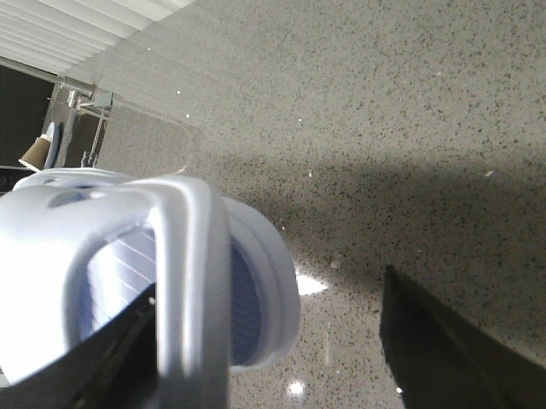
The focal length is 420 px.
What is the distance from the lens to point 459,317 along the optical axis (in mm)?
89

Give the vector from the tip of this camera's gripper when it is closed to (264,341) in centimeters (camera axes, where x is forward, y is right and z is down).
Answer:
(5.3, -0.5, 2.7)

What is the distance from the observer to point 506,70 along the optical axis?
294 mm

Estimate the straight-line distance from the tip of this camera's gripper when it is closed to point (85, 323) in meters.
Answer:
0.081

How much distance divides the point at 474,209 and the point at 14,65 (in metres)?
1.668

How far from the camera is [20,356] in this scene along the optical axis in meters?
0.154

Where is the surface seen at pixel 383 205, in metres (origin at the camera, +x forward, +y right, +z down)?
(0.349, 0.094, 0.009)

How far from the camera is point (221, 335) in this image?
0.328 ft

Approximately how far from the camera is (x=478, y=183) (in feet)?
0.954

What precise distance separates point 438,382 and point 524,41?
28.8cm

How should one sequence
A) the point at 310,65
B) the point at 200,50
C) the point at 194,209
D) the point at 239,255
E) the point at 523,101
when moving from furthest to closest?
1. the point at 200,50
2. the point at 310,65
3. the point at 523,101
4. the point at 239,255
5. the point at 194,209

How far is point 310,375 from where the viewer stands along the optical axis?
1.211 ft

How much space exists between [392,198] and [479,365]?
0.282 metres

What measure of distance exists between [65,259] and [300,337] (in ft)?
0.939

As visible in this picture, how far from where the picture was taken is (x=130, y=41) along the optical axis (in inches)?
45.06

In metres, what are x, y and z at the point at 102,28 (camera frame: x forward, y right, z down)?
(1.135, -0.449, -0.446)

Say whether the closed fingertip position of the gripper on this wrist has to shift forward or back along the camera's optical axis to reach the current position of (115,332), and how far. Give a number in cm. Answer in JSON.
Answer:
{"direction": "back", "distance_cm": 3.1}

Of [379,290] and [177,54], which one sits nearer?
[379,290]

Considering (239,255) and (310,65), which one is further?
(310,65)

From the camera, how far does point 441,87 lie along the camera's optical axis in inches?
13.10

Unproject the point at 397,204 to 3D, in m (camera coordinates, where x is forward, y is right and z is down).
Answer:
(0.340, 0.102, 0.008)

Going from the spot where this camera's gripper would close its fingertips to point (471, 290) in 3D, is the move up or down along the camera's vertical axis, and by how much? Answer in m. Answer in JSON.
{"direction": "down", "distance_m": 0.031}

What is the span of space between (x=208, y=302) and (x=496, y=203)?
0.793ft

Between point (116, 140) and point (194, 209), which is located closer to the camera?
point (194, 209)

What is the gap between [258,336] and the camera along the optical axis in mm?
169

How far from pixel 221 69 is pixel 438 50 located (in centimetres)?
39.3

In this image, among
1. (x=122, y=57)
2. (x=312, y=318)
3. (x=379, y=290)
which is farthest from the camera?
(x=122, y=57)
